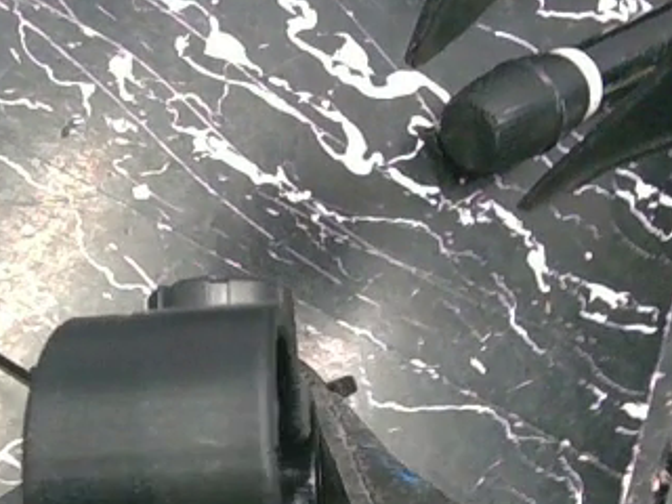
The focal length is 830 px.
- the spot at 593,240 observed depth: 16.5 inches
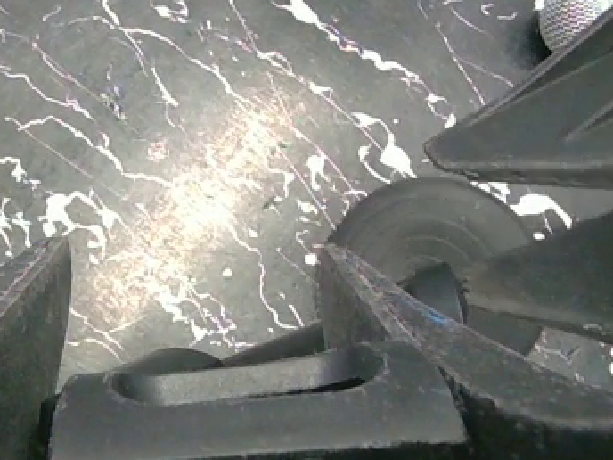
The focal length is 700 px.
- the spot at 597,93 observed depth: 7.7 inches
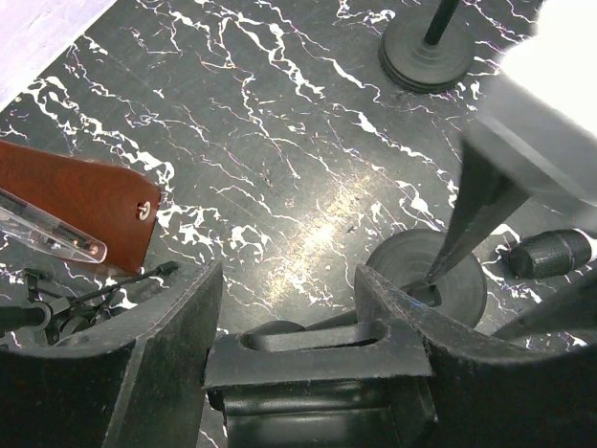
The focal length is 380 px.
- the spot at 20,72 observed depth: 16.9 inches
